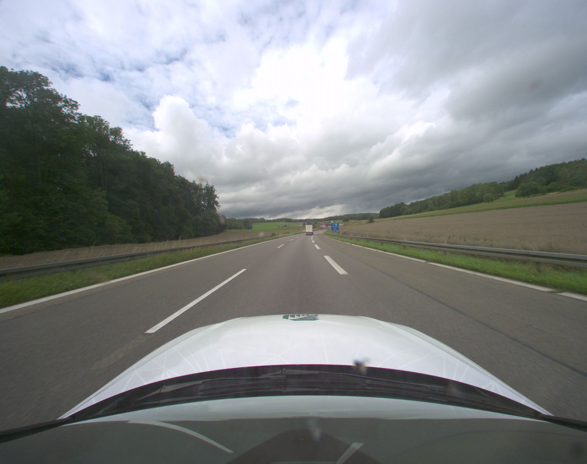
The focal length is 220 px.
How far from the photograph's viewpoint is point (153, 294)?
5.55 meters

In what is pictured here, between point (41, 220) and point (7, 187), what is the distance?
680 centimetres

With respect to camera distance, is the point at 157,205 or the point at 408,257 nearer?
the point at 408,257

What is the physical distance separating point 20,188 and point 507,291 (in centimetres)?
6705

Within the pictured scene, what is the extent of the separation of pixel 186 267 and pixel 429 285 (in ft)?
31.4

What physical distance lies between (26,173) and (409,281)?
204ft

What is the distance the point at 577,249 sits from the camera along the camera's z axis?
10944 mm

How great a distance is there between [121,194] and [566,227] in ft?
285

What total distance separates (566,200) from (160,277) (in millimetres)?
103200

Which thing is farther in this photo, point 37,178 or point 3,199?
point 37,178

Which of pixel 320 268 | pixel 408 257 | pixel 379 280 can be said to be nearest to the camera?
pixel 379 280

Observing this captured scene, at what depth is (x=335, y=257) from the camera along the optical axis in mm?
12924

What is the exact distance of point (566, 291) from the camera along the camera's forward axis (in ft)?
16.7

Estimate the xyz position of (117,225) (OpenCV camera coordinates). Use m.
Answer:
(-43.48, -1.17, 53.15)

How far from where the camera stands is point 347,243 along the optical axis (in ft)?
85.2

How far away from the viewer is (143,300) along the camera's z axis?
198 inches

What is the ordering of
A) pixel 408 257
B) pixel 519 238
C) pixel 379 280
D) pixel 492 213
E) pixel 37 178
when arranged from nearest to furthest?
1. pixel 379 280
2. pixel 408 257
3. pixel 519 238
4. pixel 37 178
5. pixel 492 213

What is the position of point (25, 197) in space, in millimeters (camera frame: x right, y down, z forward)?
(-46528, -5585, 37550)

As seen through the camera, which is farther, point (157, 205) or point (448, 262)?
point (157, 205)

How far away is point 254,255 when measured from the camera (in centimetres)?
1460

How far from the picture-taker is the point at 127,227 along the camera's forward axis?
56.3 metres

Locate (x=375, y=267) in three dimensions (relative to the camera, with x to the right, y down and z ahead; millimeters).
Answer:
(3199, 1489, 9021)

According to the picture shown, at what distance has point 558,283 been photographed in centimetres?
538
